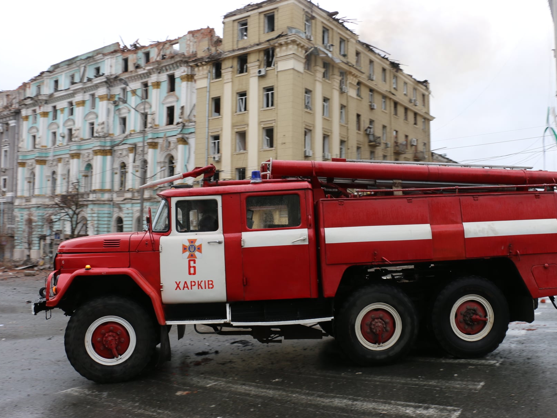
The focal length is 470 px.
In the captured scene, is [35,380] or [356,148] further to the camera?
[356,148]

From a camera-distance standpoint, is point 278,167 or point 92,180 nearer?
point 278,167

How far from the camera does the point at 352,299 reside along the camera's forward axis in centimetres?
632

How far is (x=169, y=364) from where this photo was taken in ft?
22.9

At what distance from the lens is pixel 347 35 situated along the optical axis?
1476 inches

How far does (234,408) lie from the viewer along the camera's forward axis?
501cm

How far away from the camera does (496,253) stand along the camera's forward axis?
6.52 metres

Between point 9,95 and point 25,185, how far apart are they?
13211 mm

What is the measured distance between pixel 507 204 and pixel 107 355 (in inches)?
229

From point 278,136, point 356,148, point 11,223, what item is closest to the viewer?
point 278,136

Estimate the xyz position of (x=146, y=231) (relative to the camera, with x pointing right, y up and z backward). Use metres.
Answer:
(-1.81, -0.31, -6.48)

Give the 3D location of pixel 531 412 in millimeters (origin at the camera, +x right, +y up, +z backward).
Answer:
(2482, -2000, -4581)

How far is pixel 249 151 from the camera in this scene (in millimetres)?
33354

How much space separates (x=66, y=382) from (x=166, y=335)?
54.5 inches

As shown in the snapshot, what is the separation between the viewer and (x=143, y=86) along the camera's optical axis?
4015 cm

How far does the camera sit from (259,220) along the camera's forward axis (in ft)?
21.0

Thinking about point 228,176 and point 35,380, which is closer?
point 35,380

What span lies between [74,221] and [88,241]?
4162 centimetres

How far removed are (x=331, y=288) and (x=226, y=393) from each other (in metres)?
1.86

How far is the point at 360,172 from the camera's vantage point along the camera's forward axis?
668 cm

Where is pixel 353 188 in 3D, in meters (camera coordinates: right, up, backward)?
(1.13, 0.31, -7.05)

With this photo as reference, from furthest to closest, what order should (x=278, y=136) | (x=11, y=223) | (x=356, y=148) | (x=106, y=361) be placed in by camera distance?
(x=11, y=223), (x=356, y=148), (x=278, y=136), (x=106, y=361)

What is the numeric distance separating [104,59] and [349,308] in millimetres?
43460
